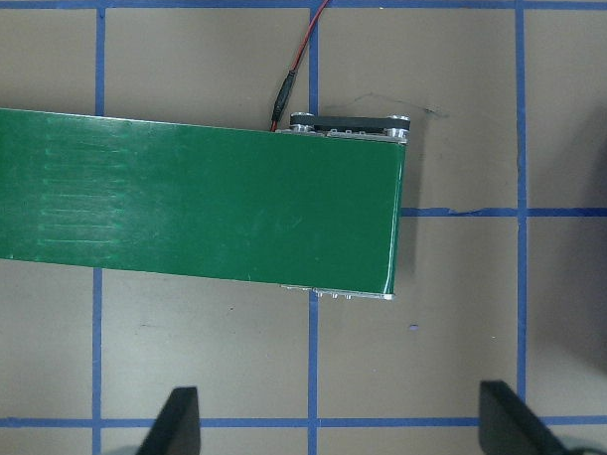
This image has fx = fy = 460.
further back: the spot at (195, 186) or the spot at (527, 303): spot at (527, 303)
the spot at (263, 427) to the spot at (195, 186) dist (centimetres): 28
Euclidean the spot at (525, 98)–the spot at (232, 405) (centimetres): 49
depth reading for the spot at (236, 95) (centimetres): 52
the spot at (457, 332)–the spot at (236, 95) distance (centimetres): 37
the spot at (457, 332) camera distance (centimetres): 53
